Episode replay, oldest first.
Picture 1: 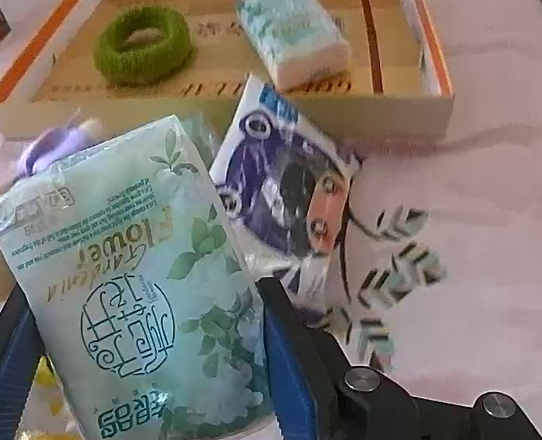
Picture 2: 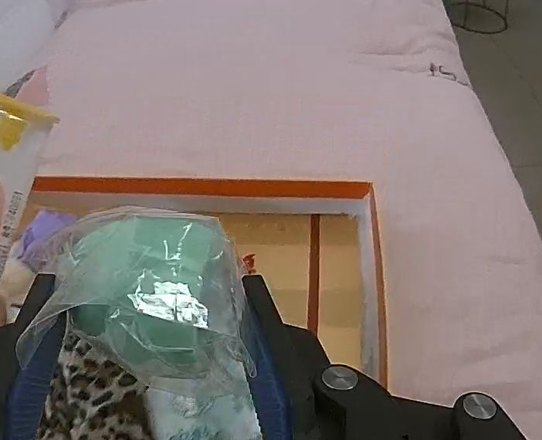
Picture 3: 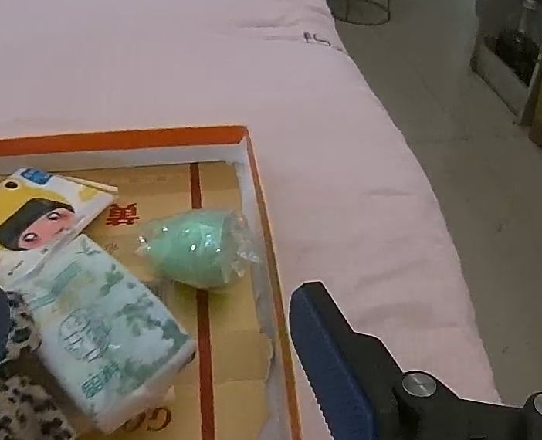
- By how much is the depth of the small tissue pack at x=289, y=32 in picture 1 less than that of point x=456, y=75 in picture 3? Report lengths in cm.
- 124.0 centimeters
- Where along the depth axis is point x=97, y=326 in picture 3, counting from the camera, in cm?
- 18.4 centimeters
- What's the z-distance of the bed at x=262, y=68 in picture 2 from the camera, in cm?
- 47.3 centimeters
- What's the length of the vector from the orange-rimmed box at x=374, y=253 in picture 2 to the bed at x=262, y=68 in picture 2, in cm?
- 26.5 centimeters
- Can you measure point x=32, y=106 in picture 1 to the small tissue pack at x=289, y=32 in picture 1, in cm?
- 17.2 centimeters
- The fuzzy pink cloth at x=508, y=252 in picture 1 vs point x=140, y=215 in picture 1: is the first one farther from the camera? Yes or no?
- Yes
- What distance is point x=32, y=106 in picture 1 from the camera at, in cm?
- 27.2 centimeters
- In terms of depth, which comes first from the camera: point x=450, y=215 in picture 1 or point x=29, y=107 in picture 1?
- Point x=450, y=215 in picture 1
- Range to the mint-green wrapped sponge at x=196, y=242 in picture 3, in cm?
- 22.8 centimeters
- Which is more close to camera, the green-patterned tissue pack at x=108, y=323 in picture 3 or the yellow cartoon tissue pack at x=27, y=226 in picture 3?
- The green-patterned tissue pack
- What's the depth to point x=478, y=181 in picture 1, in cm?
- 24.3 centimeters
